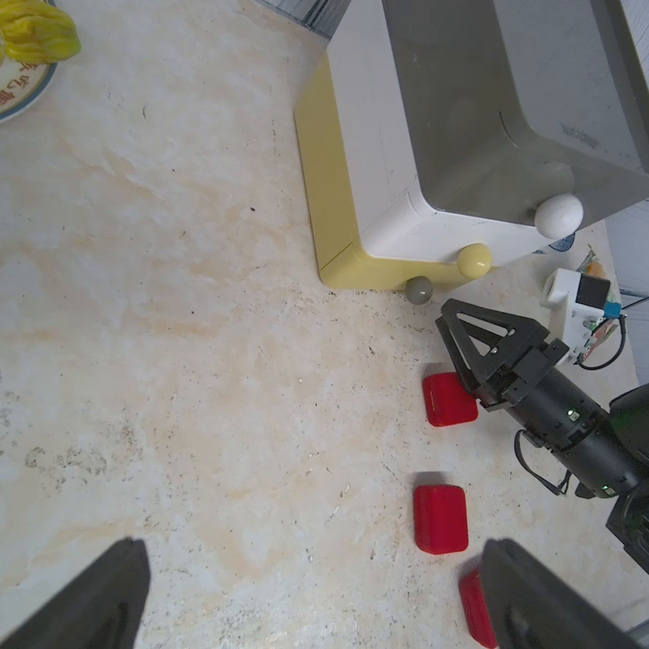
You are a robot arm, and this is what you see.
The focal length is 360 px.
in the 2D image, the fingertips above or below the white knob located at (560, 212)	below
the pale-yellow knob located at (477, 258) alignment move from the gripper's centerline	right: 14.7cm, up: 1.0cm
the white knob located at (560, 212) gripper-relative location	right: 16.9cm, up: 5.3cm, forward: 18.9cm
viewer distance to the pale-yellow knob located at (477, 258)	30.8cm
